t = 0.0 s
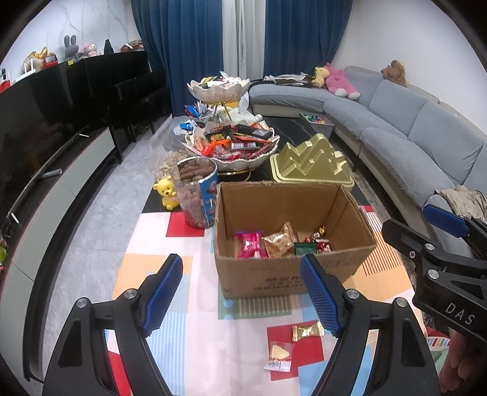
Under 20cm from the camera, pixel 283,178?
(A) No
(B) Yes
(A) No

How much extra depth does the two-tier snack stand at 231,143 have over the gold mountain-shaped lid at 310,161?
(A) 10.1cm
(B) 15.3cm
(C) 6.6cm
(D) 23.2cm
(A) 10.1cm

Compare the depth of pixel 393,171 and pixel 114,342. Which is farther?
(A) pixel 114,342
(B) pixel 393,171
(B) pixel 393,171

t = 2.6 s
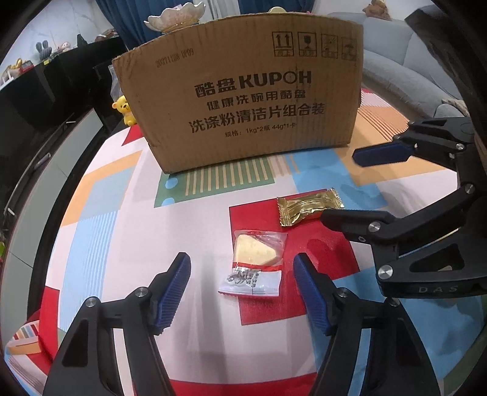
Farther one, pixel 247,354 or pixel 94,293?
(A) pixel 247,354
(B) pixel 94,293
(B) pixel 94,293

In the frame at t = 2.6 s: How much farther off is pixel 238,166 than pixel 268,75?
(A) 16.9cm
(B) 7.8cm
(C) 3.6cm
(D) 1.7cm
(B) 7.8cm

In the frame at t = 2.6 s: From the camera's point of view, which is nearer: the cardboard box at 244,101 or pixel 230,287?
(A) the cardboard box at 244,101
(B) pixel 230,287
(B) pixel 230,287

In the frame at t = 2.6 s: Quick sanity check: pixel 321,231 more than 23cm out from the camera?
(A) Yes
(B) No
(B) No

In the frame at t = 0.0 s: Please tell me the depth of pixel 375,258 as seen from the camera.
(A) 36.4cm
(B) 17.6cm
(A) 36.4cm

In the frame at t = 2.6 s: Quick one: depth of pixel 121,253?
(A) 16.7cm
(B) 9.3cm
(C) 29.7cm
(A) 16.7cm

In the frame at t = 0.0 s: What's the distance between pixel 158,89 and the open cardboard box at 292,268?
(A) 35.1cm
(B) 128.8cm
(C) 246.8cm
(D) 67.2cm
(C) 246.8cm

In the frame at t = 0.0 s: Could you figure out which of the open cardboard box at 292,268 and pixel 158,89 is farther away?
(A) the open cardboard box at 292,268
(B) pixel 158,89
(B) pixel 158,89

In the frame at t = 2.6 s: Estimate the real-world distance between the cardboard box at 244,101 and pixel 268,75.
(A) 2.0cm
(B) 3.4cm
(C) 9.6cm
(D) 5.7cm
(B) 3.4cm

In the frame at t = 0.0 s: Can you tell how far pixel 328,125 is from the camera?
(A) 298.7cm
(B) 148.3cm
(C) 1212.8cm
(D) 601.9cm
(B) 148.3cm

